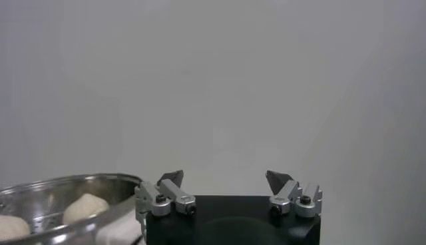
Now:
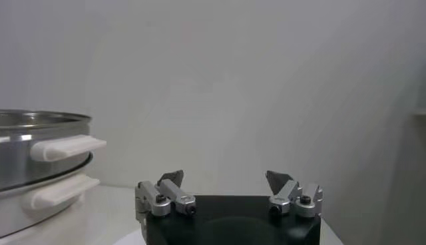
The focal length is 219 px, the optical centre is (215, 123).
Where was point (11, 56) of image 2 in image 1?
[74, 118]
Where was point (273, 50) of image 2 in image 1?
[324, 81]
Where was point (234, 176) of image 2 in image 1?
hidden
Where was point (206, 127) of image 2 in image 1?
[259, 170]
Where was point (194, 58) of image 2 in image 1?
[238, 99]
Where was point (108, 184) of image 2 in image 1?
hidden
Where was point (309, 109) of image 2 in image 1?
[378, 142]
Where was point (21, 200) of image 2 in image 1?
out of view
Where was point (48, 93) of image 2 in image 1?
[105, 147]
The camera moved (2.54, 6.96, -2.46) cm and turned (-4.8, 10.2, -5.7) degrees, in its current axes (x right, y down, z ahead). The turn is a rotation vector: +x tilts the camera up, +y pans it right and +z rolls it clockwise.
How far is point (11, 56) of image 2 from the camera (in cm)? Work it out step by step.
Match in image 1: (74, 118)
Lens distortion: small
Corrected for the turn = (74, 118) rotated by (4.8, -10.2, 5.7) degrees = (12, 79)
Shift in y = 79 − 56 = 23 px
Pixels from centre = 79 − 123 = -44 px
Depth = (focal length × move down − pixels from centre × move ahead) / shift = (219 × 6.96 − (-44) × (-2.46)) / 23 = (1524.24 − 108.24) / 23 = 1416 / 23 = 61.6 cm
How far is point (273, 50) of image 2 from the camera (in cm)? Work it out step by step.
Match in image 1: (324, 81)
Lens distortion: small
Corrected for the turn = (324, 81) rotated by (4.8, -10.2, 5.7) degrees = (285, 74)
Shift in y = 74 − 50 = 24 px
Pixels from centre = 74 − 123 = -49 px
Depth = (focal length × move down − pixels from centre × move ahead) / shift = (219 × 6.96 − (-49) × (-2.46)) / 24 = (1524.24 − 120.54) / 24 = 1403.7 / 24 = 58.5 cm
